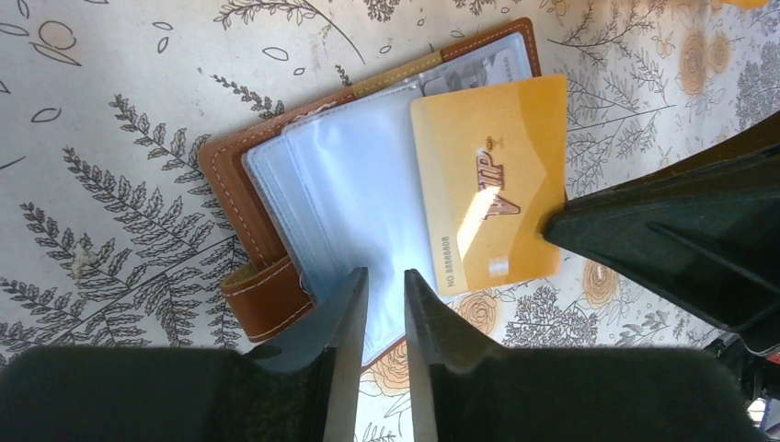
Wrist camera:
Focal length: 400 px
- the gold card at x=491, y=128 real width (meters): 0.05
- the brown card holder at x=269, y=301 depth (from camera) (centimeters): 13
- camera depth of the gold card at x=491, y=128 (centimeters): 14
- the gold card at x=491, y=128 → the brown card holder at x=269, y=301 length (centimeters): 10
